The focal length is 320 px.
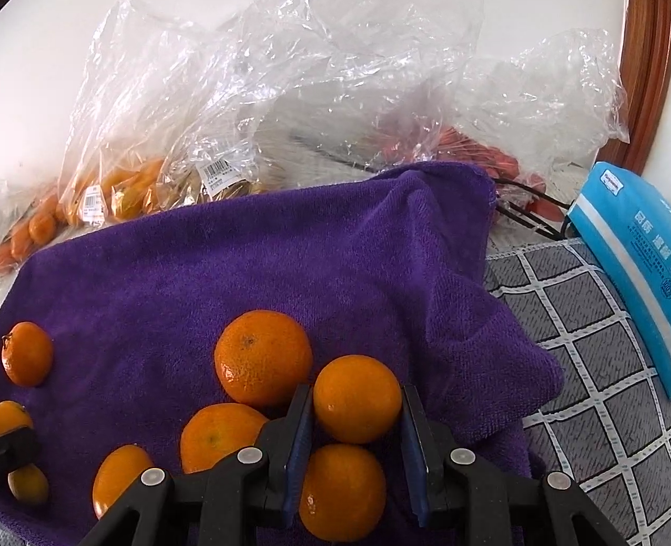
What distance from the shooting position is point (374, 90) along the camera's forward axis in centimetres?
18.5

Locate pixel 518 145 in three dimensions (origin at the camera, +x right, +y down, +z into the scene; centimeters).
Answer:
(16.7, -12.5, 25.2)

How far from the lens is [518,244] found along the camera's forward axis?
0.632 ft

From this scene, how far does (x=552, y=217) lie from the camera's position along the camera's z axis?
213mm

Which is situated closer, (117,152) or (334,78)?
(334,78)

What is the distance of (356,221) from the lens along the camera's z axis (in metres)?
0.19

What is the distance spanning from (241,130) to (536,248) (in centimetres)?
22.0

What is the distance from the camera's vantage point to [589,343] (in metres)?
0.13

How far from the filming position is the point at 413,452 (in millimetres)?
78

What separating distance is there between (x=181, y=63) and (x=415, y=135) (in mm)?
222

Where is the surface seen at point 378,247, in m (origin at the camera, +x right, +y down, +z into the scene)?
(0.024, -0.015, 0.181)

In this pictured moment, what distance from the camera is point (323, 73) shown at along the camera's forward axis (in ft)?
0.60

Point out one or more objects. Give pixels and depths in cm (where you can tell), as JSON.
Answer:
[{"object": "checked cloth", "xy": [613, 375], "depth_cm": 11.5}, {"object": "blue tissue pack", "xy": [660, 281]}, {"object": "purple towel", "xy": [224, 281], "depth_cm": 18.7}]

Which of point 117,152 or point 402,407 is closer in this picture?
point 402,407

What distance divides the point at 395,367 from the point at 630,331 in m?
0.14

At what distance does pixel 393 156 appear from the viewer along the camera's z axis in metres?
0.23

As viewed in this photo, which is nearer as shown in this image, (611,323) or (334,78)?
(611,323)
